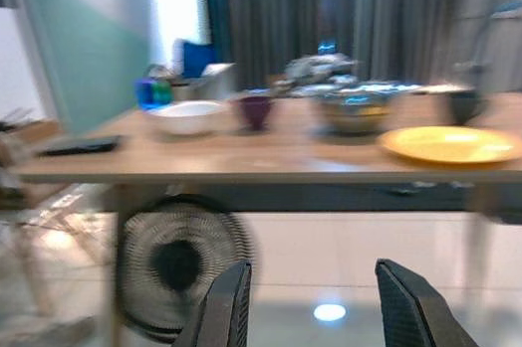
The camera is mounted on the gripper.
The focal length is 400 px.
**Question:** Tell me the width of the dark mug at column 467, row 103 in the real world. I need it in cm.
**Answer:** Maybe 8.0 cm.

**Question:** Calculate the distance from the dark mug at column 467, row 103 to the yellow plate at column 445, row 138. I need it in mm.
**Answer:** It's about 170 mm.

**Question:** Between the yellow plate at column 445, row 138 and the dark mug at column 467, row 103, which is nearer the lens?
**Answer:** Should be the yellow plate.

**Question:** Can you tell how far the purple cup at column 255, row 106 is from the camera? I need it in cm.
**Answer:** It's about 87.6 cm away.

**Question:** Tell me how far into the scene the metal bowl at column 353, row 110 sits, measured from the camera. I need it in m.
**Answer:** Its depth is about 0.809 m.

